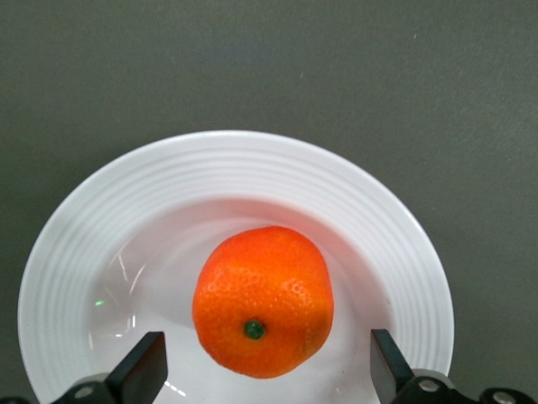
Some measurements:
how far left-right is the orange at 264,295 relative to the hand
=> The side-to-side move that centers the gripper on the orange at 264,295 is 1 mm to the left.
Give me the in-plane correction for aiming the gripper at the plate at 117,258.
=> For the TCP to aim directly at the plate at 117,258, the required in-plane correction is 80 mm to the left and 41 mm up.
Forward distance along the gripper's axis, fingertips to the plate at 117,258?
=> The fingertips would draw even with the plate at 117,258 after a forward move of 20 mm.
